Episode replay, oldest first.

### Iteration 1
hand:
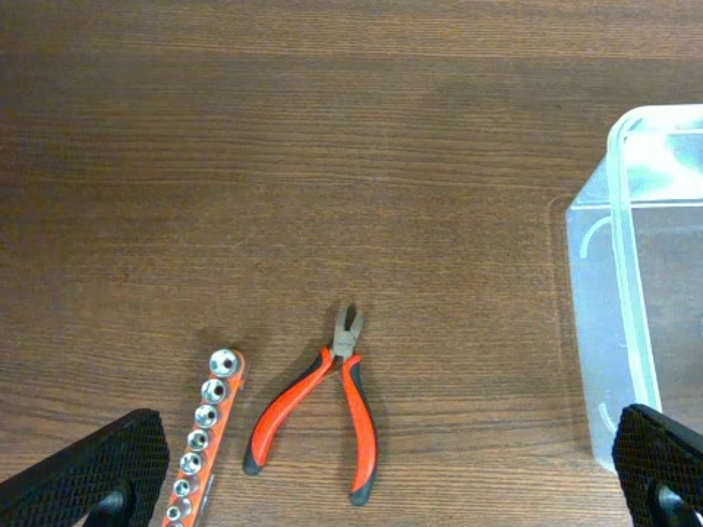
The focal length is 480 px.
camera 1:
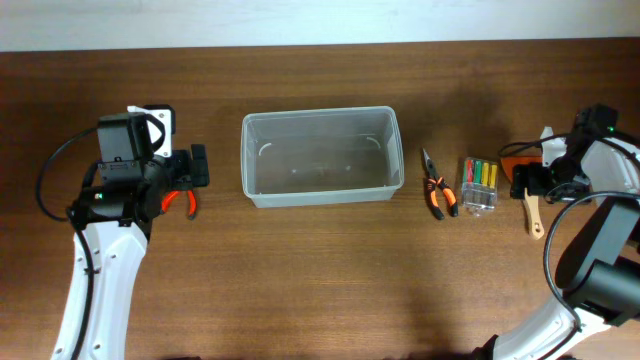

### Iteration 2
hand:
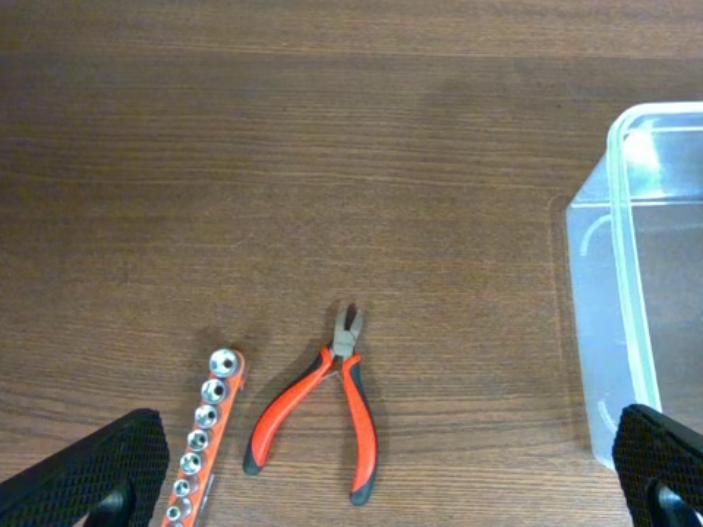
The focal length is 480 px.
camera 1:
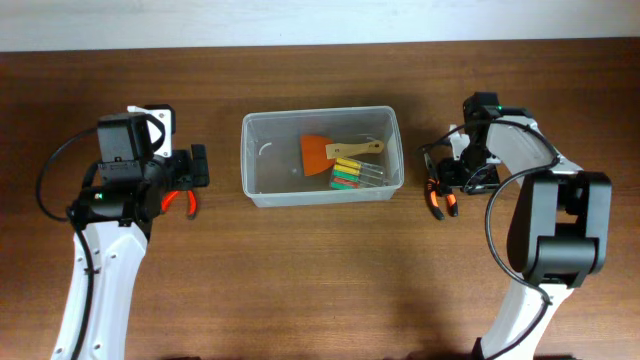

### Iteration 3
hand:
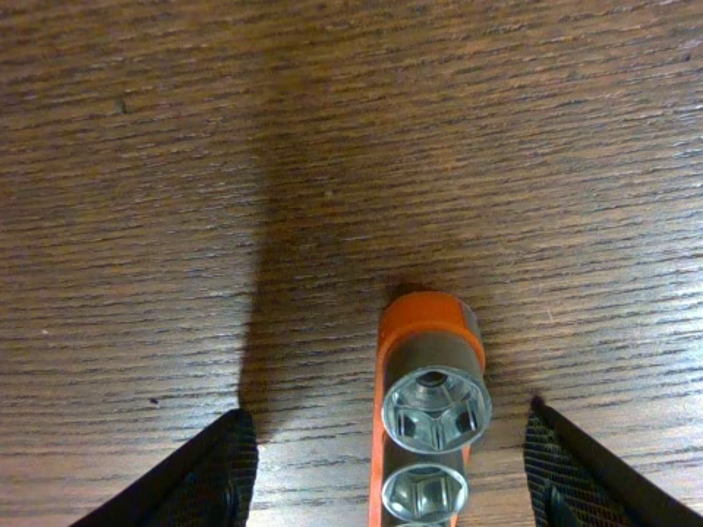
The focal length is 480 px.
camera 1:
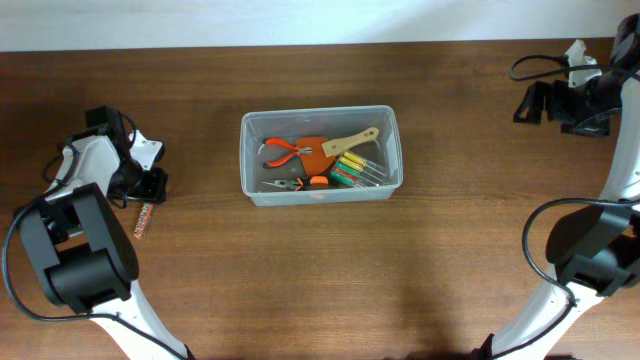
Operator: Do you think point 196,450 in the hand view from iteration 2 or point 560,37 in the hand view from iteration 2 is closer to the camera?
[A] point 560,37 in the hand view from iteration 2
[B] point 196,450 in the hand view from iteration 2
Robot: [B] point 196,450 in the hand view from iteration 2
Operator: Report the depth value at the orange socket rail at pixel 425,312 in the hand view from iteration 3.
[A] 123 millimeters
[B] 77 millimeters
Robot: [B] 77 millimeters
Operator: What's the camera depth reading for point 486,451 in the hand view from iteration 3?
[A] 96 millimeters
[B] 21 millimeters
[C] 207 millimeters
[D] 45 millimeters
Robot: [A] 96 millimeters
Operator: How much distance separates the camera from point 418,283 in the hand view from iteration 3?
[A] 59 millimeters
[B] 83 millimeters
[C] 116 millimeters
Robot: [B] 83 millimeters
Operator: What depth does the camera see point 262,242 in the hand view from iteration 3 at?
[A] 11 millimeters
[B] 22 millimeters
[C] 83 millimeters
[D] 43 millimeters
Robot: [C] 83 millimeters
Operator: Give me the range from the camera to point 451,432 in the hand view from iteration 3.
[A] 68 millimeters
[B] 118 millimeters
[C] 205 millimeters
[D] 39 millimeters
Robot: [A] 68 millimeters
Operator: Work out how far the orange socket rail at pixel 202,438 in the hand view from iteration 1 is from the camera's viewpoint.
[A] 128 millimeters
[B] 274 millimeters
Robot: [B] 274 millimeters
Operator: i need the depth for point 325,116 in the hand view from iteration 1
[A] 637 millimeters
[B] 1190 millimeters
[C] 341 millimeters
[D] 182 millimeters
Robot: [C] 341 millimeters
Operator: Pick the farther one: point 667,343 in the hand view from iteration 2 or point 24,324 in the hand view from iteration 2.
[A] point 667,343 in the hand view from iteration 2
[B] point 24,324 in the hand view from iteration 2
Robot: [B] point 24,324 in the hand view from iteration 2
